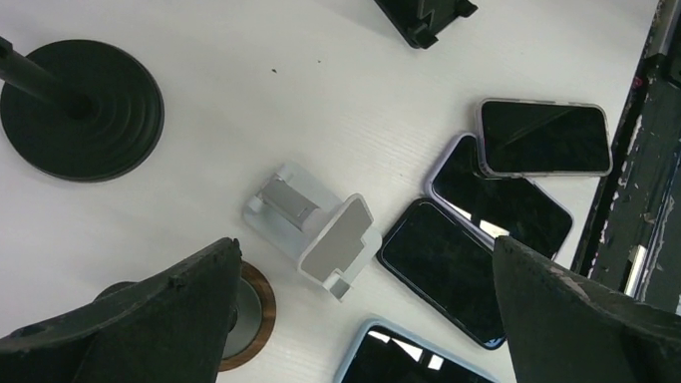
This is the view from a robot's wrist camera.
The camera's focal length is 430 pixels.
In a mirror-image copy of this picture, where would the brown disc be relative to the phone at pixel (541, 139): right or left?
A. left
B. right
B
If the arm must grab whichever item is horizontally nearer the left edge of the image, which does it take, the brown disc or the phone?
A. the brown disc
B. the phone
A
